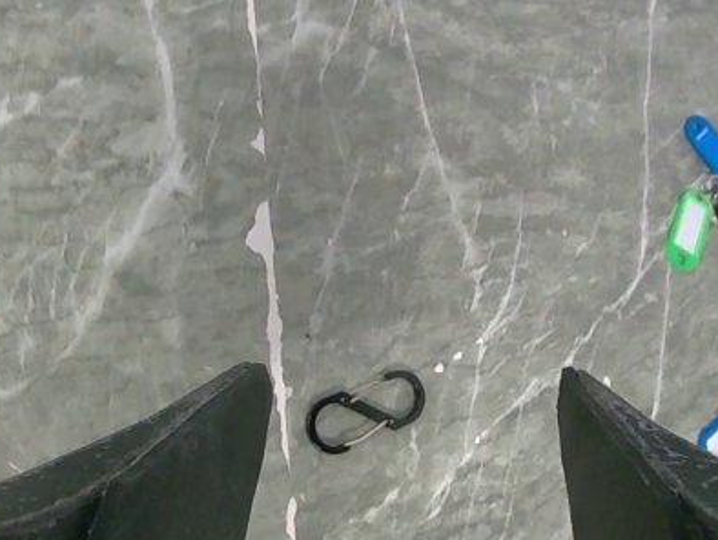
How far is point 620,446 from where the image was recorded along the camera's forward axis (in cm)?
9.4

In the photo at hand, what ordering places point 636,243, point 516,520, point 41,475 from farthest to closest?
1. point 636,243
2. point 516,520
3. point 41,475

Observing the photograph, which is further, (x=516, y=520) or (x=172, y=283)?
(x=516, y=520)

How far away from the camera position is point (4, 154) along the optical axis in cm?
25.2

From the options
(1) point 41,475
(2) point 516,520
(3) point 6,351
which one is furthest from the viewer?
(2) point 516,520

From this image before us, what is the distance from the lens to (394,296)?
0.982 feet

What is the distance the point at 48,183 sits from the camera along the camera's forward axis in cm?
25.6

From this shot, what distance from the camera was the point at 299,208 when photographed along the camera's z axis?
29.0cm

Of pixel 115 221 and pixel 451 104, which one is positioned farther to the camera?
pixel 451 104

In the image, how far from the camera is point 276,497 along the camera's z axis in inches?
10.43

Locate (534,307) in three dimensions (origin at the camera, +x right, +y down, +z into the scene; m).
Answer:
(0.082, 0.017, 0.326)

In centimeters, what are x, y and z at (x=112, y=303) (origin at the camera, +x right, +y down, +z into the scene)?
(-8.4, 1.2, 25.6)

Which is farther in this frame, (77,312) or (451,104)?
(451,104)

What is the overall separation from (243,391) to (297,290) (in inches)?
5.90

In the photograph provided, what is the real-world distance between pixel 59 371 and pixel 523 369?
188 mm

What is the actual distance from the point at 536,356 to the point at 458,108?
0.120 meters

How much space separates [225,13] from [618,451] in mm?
252

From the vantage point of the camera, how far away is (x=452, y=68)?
332 mm

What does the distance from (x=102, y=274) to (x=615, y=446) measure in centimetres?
20.5

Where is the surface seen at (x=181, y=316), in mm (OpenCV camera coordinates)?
(-63, 17, 264)

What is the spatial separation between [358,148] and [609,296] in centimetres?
14.6

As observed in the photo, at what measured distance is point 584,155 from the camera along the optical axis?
35.5cm

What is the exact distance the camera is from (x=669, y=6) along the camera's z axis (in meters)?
0.402
